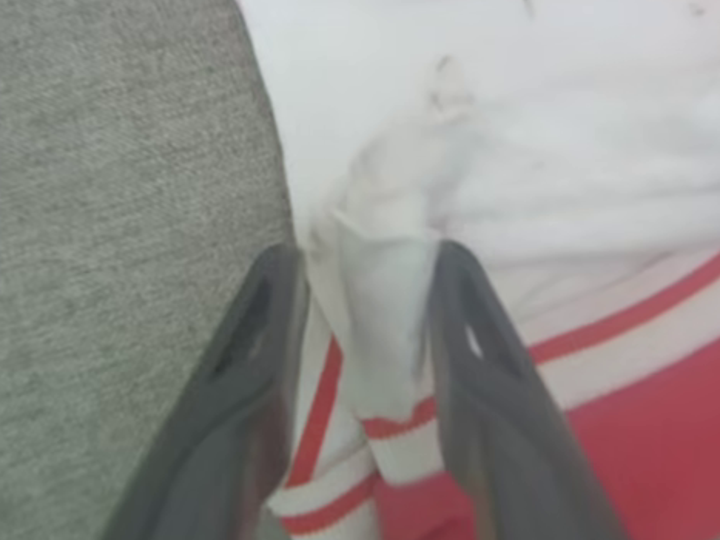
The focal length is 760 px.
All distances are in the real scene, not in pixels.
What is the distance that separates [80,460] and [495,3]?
0.355ft

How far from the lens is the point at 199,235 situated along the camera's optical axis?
137mm

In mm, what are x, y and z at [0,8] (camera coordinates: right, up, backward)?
(-68, 50, -141)

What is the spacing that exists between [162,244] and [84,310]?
0.02 m

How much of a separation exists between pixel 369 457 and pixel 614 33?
0.289ft

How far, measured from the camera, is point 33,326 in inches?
5.22

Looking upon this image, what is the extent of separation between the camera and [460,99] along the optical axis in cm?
12.8

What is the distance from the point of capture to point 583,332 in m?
0.13

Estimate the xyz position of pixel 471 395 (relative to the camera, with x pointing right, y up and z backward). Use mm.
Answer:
(12, -13, -82)

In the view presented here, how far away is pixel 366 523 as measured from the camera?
0.421ft

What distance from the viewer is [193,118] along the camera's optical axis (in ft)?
0.46

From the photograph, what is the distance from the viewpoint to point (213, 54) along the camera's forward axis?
0.14m

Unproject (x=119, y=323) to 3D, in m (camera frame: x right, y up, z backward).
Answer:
(-0.042, -0.009, -0.134)

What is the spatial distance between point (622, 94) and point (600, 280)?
3.3 centimetres

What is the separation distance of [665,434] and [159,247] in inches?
3.80

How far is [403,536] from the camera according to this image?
128mm

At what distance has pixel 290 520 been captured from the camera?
0.422 feet

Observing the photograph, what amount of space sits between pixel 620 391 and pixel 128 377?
86 mm
